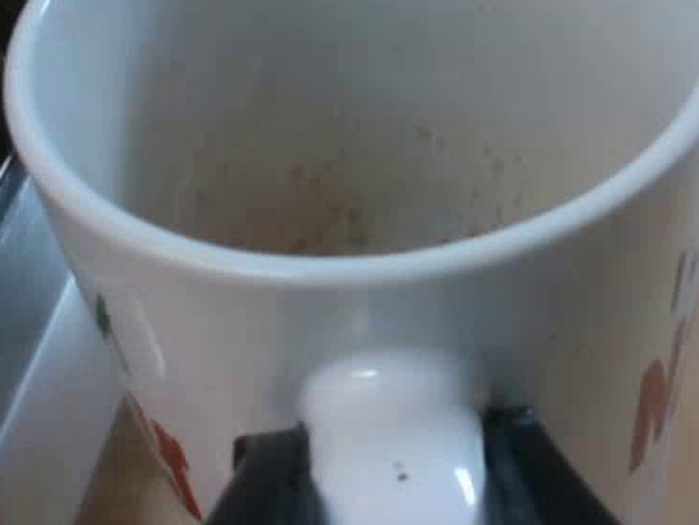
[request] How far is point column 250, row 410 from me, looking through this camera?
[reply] About 12.9 cm.
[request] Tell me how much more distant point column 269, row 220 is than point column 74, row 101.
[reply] It's 4.3 cm deeper.
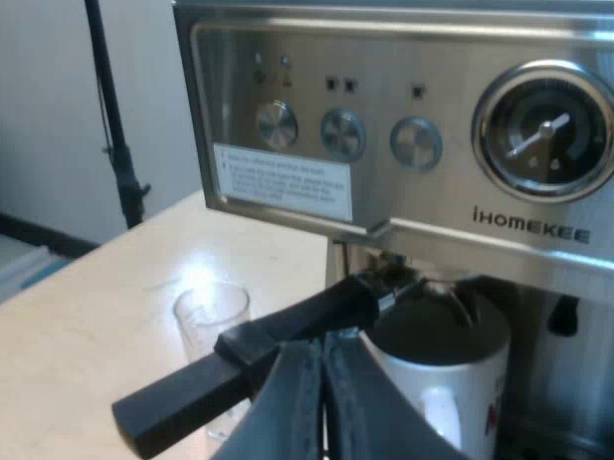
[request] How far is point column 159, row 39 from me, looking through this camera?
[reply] About 144.1 cm.
